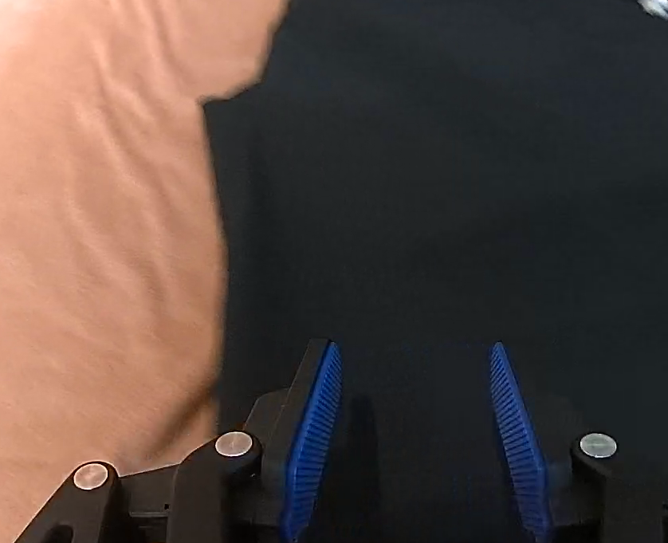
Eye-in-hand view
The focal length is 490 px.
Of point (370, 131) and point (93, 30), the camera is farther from point (93, 30).
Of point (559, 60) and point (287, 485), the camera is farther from point (559, 60).
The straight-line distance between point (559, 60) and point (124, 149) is 22.8 centimetres.
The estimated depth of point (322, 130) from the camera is 20.4 centimetres.
